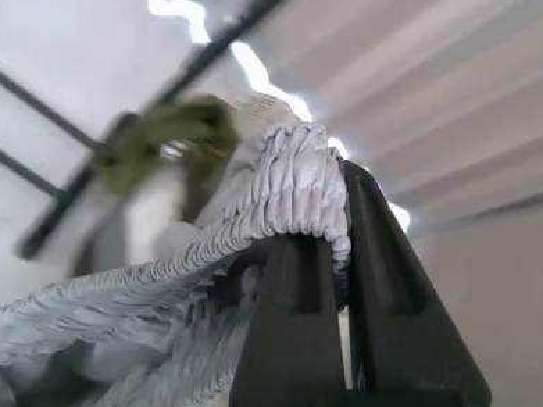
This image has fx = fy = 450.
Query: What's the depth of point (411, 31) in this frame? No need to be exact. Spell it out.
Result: one hundred eighteen centimetres
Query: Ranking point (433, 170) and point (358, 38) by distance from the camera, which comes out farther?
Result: point (433, 170)
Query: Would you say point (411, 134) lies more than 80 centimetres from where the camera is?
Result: yes
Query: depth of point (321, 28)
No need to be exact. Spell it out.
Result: one hundred twenty-six centimetres
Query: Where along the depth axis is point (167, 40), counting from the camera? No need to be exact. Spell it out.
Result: one hundred twenty-eight centimetres
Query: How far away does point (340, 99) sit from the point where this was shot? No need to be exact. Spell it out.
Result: one hundred forty-two centimetres
